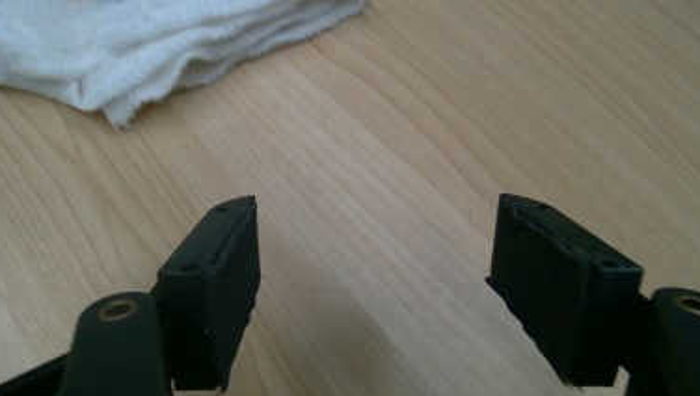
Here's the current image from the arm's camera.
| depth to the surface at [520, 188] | 176 mm |
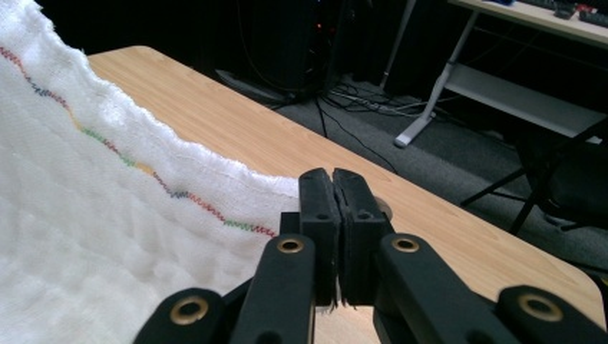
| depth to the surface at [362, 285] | 75 mm |
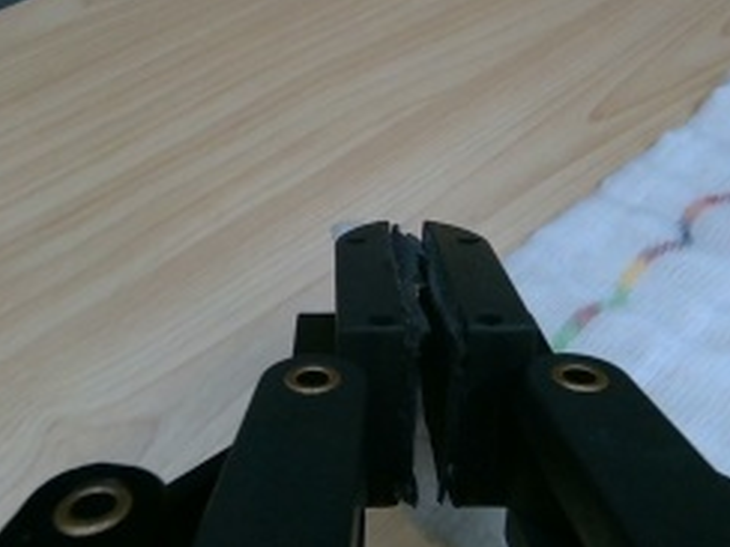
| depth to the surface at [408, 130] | 224 mm |
